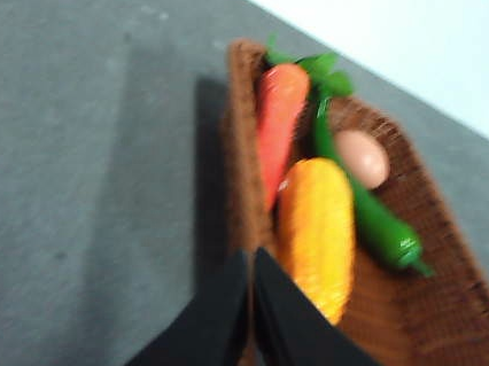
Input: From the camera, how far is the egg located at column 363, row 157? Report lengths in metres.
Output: Roughly 0.448 metres
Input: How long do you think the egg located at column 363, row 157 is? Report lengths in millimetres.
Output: Roughly 57 millimetres
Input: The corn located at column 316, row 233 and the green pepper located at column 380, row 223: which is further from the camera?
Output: The green pepper
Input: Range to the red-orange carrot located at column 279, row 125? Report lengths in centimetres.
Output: Roughly 38.8 centimetres
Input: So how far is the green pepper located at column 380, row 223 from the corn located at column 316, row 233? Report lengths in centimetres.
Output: Roughly 10.6 centimetres
